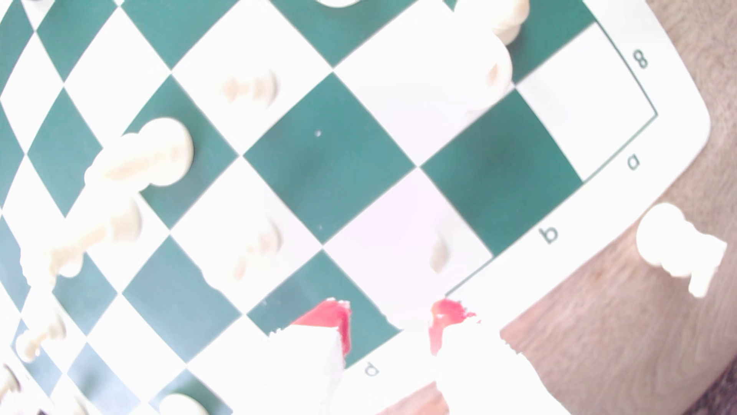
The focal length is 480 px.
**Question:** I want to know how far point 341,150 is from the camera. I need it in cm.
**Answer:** Around 13.7 cm

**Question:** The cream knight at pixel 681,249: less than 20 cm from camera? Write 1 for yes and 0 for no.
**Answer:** 1

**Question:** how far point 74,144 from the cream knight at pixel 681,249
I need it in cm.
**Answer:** Around 21.1 cm

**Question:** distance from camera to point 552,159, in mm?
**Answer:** Around 137 mm

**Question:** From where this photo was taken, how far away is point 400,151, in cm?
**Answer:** Around 13.7 cm

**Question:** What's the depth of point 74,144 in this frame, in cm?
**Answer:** Around 13.6 cm

